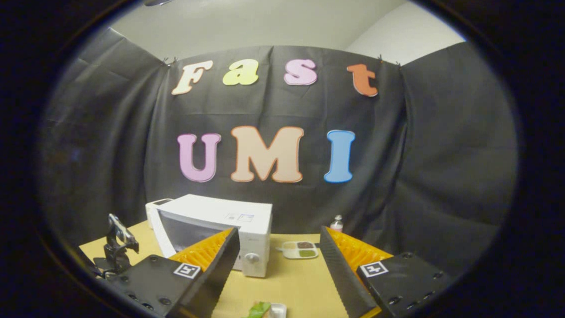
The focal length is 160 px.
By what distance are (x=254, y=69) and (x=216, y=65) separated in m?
0.284

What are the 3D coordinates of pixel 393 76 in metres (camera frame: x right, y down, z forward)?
(0.743, -0.629, 0.747)

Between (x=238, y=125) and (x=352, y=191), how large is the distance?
72.3 cm

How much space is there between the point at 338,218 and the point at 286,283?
414mm

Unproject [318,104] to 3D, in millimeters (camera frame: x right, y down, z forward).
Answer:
(192, -328, 798)

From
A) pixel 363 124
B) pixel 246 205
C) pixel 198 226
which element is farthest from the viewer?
pixel 363 124

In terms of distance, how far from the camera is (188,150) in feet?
2.627

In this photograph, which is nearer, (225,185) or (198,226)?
(198,226)

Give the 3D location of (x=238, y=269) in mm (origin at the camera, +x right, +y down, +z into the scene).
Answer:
(-152, 430, 415)

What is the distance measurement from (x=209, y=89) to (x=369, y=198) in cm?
119.9

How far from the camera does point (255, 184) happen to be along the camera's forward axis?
31.24 inches

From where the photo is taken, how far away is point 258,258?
38.4cm

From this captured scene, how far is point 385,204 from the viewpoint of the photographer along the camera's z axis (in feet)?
2.610

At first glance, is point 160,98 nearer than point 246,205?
No

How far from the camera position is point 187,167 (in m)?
0.800

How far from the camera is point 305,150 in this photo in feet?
2.608

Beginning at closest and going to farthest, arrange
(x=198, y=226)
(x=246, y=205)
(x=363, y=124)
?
(x=198, y=226) → (x=246, y=205) → (x=363, y=124)

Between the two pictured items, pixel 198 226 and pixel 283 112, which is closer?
pixel 198 226

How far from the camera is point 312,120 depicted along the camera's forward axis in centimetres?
79.7

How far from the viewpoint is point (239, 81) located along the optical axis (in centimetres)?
83.2

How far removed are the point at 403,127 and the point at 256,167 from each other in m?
0.916

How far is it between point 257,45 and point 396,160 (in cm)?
125.2

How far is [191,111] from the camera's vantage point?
0.818 metres
